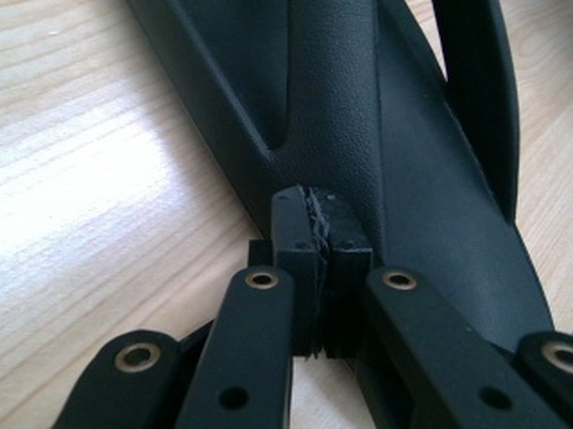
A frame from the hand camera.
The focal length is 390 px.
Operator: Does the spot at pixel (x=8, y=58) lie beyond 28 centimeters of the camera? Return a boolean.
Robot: false
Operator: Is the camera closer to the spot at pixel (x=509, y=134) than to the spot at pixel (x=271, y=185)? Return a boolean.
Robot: false
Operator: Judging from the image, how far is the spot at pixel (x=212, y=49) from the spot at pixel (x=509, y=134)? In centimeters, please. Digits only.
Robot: 14.3
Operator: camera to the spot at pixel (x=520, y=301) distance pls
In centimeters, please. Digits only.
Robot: 17.1
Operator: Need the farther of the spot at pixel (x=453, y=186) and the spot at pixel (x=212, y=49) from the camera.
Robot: spot at pixel (x=453, y=186)
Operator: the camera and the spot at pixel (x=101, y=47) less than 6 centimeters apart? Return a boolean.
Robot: false
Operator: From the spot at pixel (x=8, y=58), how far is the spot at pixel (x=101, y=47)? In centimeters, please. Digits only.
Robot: 2.7
